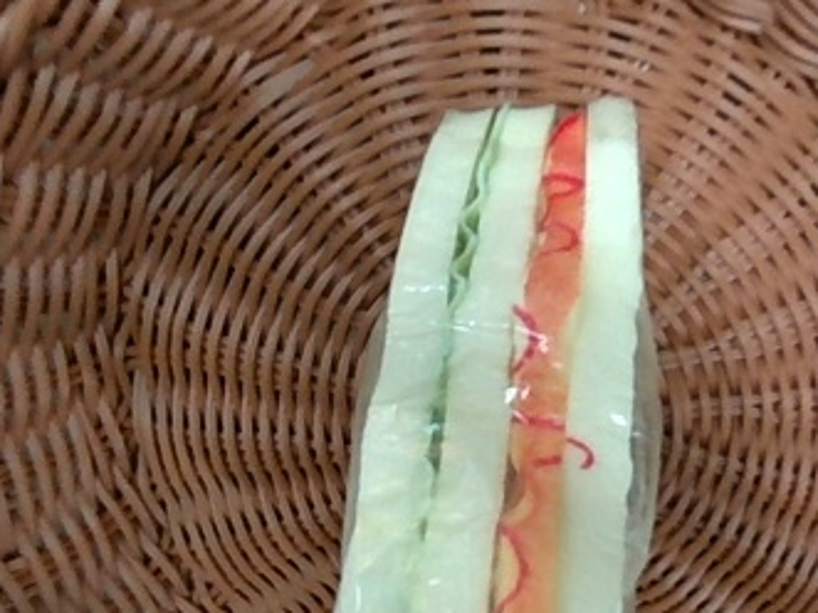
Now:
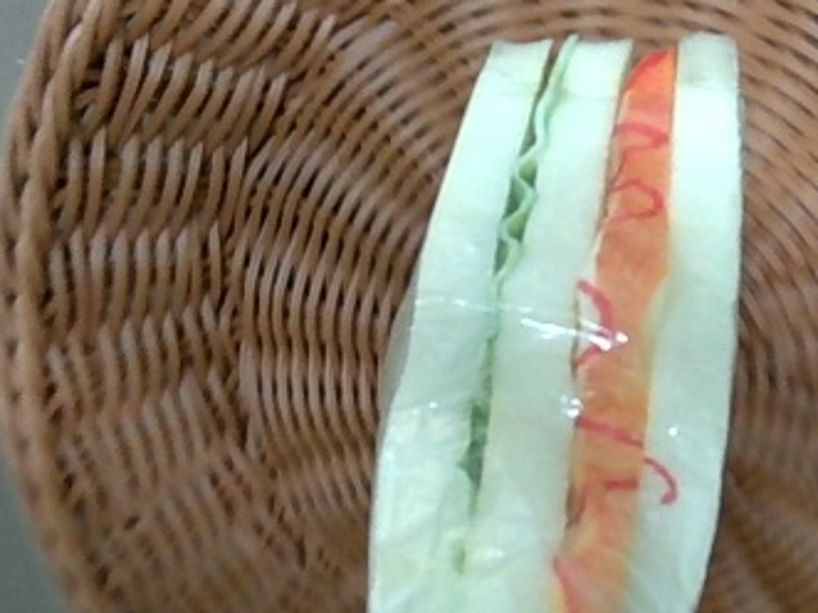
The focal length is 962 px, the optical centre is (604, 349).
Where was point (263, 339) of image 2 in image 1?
[159, 370]
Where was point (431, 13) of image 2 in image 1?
[350, 57]
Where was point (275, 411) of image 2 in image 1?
[168, 441]
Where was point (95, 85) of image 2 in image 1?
out of view
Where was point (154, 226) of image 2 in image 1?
[49, 252]
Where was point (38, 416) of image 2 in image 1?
out of view
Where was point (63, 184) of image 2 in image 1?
out of view
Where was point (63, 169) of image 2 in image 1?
out of view
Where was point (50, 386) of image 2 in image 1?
out of view
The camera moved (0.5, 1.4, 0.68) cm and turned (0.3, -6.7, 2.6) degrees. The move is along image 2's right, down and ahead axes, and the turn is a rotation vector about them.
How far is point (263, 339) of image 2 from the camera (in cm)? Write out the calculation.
In image 1: (159, 370)
Lens distortion: small
Corrected for the turn = (159, 370) rotated by (-0.3, 6.7, -2.6) degrees = (290, 391)
Shift in y = 391 − 339 = 52 px
Pixels from centre = 391 − 349 = 42 px
Depth = (focal length × move down − pixels from centre × move ahead) ÷ shift = (962 × 1.4 − 42 × 0.68) ÷ 52 = (1346.8 − 28.56) ÷ 52 = 1318.24 ÷ 52 = 25.4 cm
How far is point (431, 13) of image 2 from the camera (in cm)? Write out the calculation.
In image 1: (350, 57)
Lens distortion: small
Corrected for the turn = (350, 57) rotated by (-0.3, 6.7, -2.6) degrees = (455, 78)
Shift in y = 78 − 13 = 65 px
Pixels from centre = 78 − 349 = -271 px
Depth = (focal length × move down − pixels from centre × move ahead) ÷ shift = (962 × 1.4 − (-271) × 0.68) ÷ 65 = (1346.8 − (-184.28)) ÷ 65 = 1531.08 ÷ 65 = 23.6 cm
